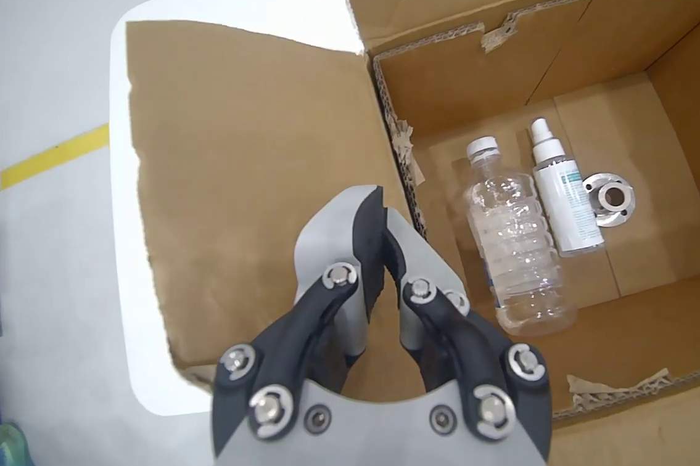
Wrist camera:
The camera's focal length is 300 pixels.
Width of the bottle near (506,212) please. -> 66 mm
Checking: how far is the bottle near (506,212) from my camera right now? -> 275 mm
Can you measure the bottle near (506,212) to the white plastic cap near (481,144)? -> 69 mm
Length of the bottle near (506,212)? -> 183 mm
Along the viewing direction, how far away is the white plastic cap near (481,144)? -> 284 mm
